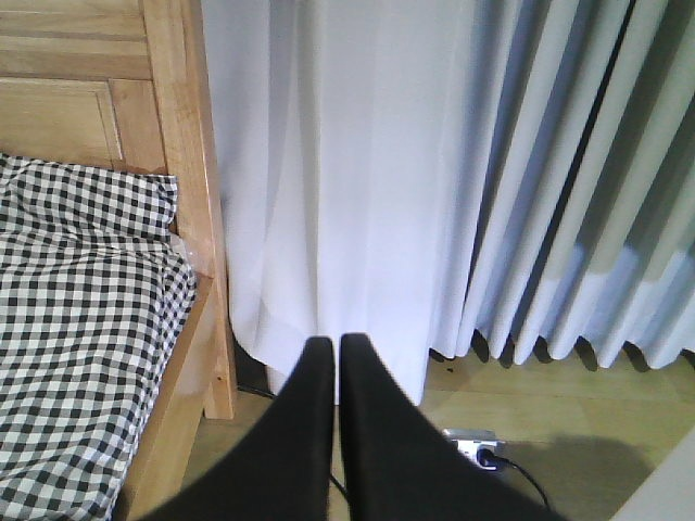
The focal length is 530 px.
range to the spot at (507,275) (centimeters) = 122.9
farther one between the spot at (76,281) and the spot at (213,177) = spot at (213,177)
camera-nearest of the spot at (272,80) and the spot at (669,294) = spot at (272,80)
the spot at (288,256) z distance from camera (centimeters) = 99.8
the spot at (643,253) distance from viewpoint (centimeters) = 117.3
the spot at (272,80) distance from the spot at (507,275) (centimeters) = 69.0
